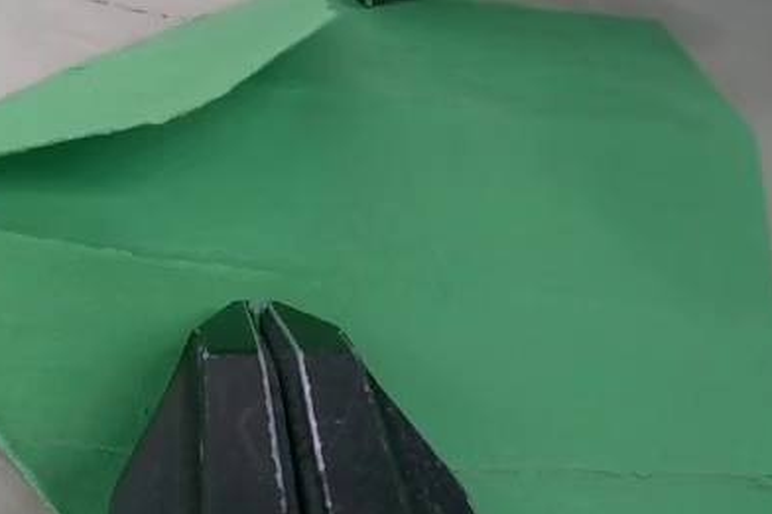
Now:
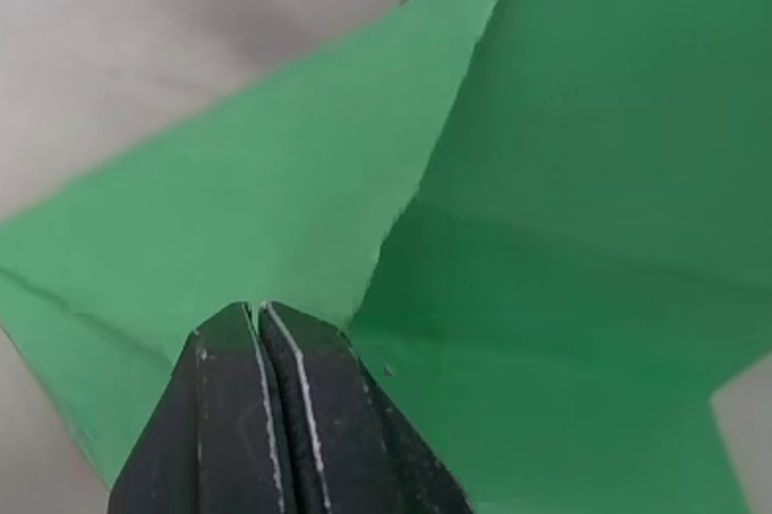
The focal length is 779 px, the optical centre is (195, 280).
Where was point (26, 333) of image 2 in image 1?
out of view
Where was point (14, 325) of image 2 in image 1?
out of view
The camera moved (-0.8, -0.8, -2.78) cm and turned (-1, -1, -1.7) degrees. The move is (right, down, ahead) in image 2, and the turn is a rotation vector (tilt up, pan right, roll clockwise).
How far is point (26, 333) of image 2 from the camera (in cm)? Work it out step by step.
Match in image 1: out of view, so can't triangulate
Depth ≈ 12.7 cm
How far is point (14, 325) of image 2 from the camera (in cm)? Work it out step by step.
Match in image 1: out of view, so can't triangulate
Depth ≈ 12.8 cm
